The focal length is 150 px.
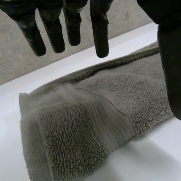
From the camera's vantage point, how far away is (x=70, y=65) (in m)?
0.53

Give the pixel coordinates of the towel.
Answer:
(94,125)

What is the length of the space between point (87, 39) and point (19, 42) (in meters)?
0.27

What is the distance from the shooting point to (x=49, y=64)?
24.24 inches

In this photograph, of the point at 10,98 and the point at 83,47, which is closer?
the point at 10,98

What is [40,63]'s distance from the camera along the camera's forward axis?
605 millimetres

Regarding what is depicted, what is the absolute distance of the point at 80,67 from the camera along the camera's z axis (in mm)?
491

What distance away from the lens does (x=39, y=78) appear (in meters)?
0.51

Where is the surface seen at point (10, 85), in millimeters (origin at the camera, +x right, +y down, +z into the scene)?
(-275, -18, 533)

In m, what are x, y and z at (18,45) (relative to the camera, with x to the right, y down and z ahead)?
(-0.260, -0.163, 0.558)

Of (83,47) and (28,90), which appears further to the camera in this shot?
(83,47)

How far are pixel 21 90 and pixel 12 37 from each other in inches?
8.30

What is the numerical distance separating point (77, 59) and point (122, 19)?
0.32m

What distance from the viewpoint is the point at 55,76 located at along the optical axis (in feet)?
1.58

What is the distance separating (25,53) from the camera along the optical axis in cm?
57.4

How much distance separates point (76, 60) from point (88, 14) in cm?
22.3

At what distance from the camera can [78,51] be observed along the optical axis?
64.8 centimetres
